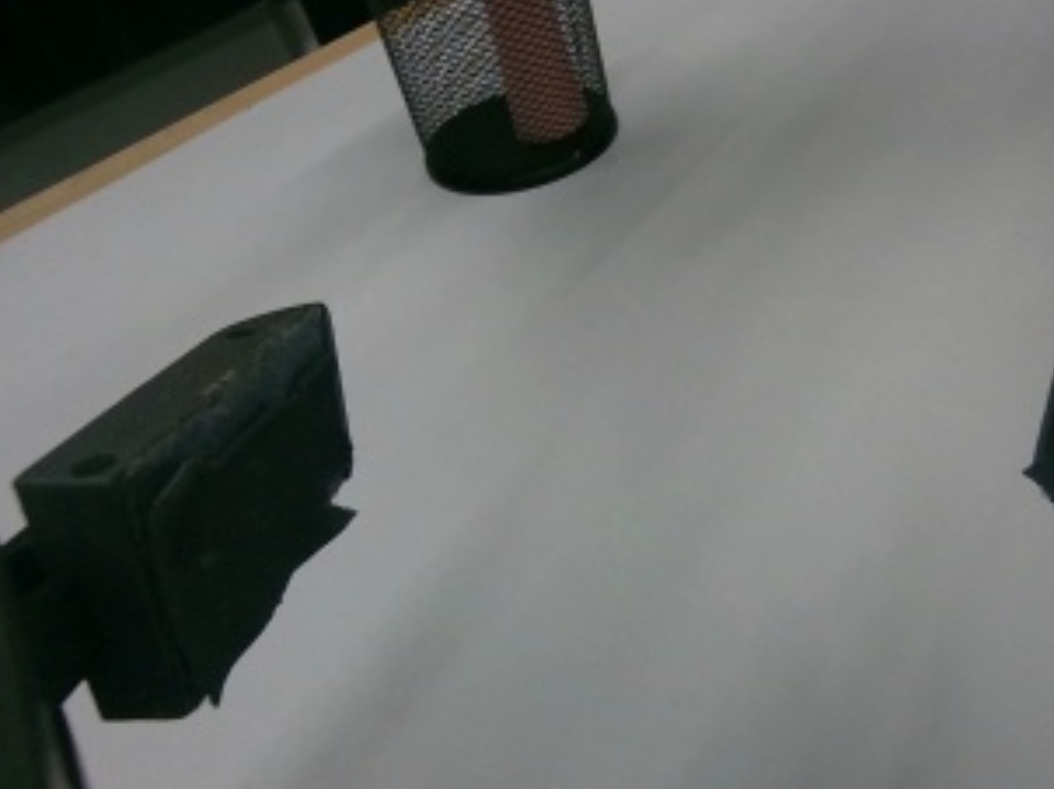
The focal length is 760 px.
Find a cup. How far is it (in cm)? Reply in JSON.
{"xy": [500, 75], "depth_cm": 27.9}
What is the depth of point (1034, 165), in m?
0.26
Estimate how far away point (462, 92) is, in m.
0.28
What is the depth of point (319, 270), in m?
0.28
